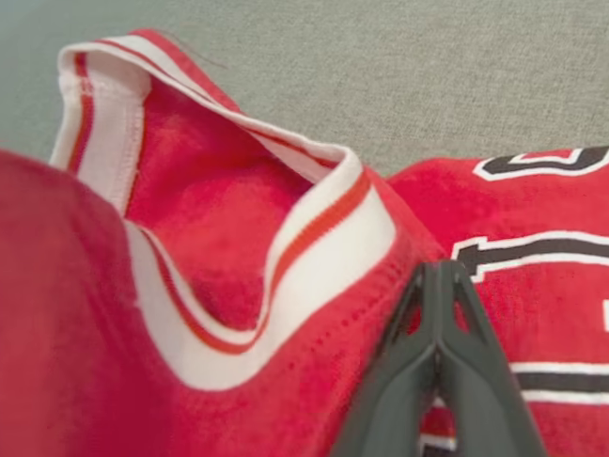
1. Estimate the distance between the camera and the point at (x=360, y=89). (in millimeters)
About 211 mm
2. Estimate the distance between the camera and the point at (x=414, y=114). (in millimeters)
About 188 mm
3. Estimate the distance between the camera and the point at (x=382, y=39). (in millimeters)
About 229 mm
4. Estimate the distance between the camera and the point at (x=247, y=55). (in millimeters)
About 268 mm
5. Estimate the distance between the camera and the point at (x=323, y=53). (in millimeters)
About 241 mm
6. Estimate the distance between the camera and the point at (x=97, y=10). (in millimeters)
About 406 mm
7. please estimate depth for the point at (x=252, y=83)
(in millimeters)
About 249 mm
